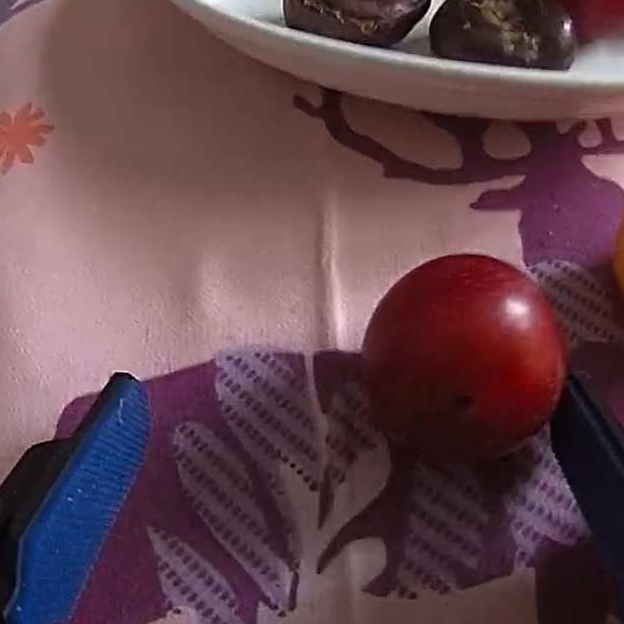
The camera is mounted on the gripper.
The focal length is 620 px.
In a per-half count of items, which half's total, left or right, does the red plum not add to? Left
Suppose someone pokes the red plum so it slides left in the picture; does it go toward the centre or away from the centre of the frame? Toward the centre
